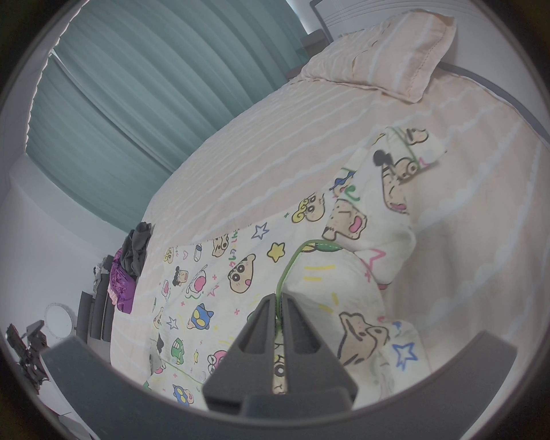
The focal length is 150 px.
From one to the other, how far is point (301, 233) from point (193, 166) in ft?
2.46

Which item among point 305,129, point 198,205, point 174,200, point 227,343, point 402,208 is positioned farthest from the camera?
point 174,200

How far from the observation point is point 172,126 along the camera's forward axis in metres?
1.00

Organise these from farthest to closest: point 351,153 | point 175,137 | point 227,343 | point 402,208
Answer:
point 175,137 > point 351,153 > point 227,343 > point 402,208

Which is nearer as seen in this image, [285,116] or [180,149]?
[285,116]

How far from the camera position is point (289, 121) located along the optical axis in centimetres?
35.5

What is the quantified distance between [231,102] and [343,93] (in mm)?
1088

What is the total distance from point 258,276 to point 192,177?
589mm

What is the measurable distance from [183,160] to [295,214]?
5.063ft

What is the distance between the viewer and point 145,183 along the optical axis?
1325mm

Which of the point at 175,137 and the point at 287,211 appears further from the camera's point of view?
the point at 175,137

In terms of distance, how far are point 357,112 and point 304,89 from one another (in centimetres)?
39.2

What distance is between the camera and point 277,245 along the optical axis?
171 mm

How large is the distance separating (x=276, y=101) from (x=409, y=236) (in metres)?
0.74

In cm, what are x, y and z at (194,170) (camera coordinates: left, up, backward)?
(37.6, 23.1, -62.3)

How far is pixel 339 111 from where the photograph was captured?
0.852 feet

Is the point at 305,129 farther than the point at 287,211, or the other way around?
the point at 305,129

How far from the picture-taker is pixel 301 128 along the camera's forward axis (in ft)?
0.98

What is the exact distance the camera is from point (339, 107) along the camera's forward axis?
0.27 meters

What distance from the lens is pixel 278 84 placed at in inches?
38.53

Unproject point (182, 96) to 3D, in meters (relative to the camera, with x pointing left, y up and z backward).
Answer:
(0.740, 0.993, -0.847)

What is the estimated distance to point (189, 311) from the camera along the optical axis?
0.19 meters

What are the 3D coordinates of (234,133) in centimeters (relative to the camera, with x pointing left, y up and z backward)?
(17.9, 38.8, -59.2)
